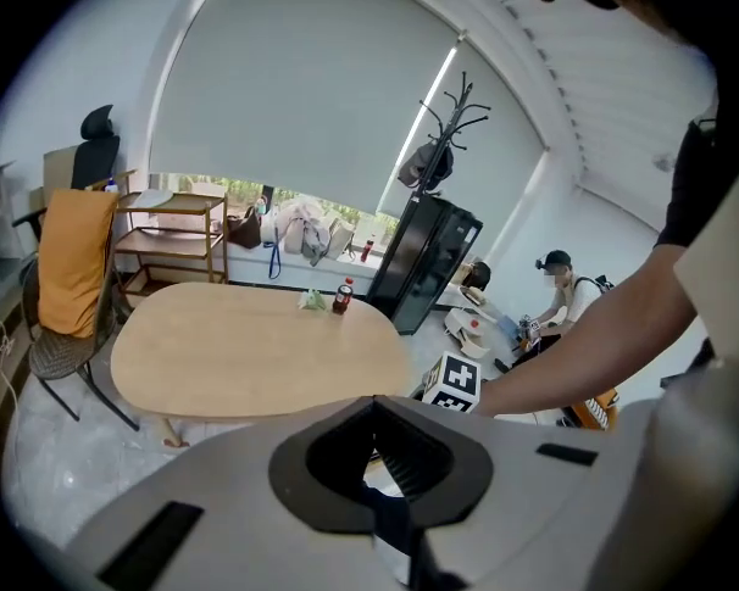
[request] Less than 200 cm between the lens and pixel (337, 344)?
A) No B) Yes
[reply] B)
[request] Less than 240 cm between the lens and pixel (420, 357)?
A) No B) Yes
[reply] B)
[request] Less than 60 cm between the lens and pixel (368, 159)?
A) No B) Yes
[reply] A)
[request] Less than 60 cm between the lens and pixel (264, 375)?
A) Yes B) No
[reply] A)
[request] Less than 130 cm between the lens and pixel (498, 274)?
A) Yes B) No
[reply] B)
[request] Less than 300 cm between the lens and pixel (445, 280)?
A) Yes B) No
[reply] A)
